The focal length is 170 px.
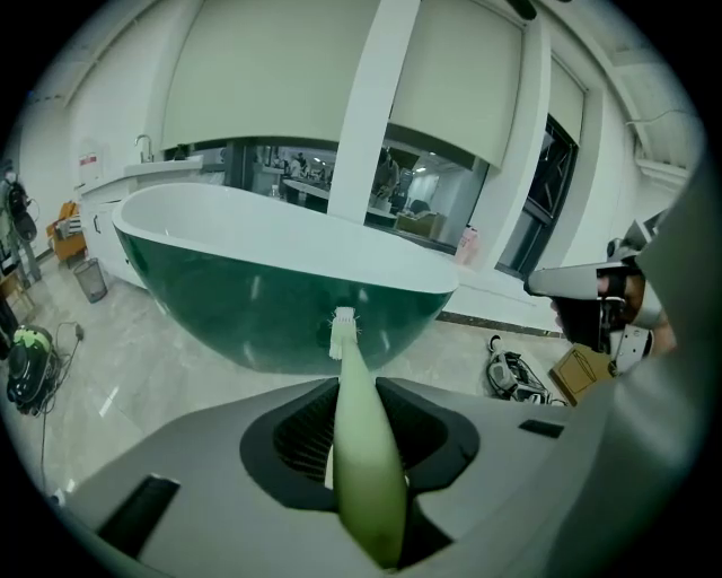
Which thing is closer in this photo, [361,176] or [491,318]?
[361,176]

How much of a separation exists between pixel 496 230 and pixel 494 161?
457 millimetres

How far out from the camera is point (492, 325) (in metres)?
1.240

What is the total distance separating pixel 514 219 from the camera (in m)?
0.780

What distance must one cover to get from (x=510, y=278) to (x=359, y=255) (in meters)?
1.417

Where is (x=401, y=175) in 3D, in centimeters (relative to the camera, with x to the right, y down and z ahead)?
(27.8, -80.4, 105.2)

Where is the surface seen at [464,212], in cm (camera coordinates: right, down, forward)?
(81.5, -61.2, 116.7)

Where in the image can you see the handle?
[361,441]

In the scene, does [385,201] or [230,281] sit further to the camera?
[385,201]

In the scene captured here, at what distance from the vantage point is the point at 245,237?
0.739 m

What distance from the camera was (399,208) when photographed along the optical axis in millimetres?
1195

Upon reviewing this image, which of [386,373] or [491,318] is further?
[491,318]

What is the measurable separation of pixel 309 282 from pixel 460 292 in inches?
42.64

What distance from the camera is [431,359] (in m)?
0.881

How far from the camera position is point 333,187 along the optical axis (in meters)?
0.768

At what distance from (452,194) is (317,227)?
3.455 ft

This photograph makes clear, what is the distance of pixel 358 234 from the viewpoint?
836 millimetres

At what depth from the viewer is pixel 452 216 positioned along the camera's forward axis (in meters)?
1.212
